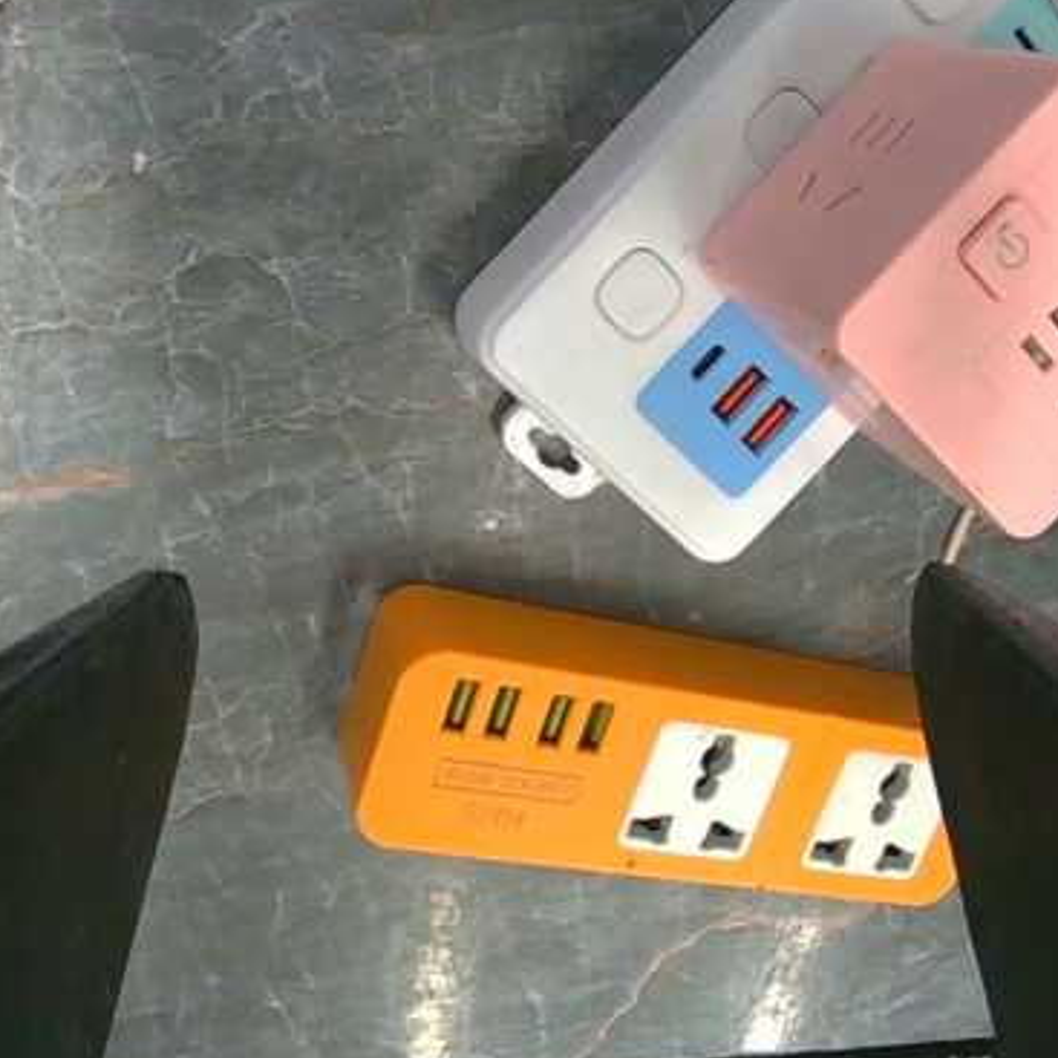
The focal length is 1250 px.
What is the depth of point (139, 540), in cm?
26.2
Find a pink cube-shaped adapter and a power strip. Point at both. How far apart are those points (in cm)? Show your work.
Pink cube-shaped adapter: pixel (972, 252), depth ≈ 18.9 cm
Power strip: pixel (566, 742), depth ≈ 27.0 cm
Difference across the image ≈ 11.2 cm
Depth difference = 27.0 − 18.9 = 8.1 cm
Distance = √(difference across the image² + depth difference²) = √(11.2² + 8.1²) = 13.8 cm
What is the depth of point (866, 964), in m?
0.36
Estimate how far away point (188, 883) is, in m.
0.29
